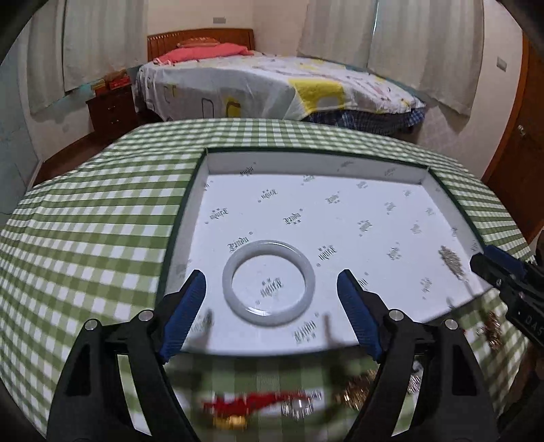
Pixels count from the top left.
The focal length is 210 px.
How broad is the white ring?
6.9 centimetres
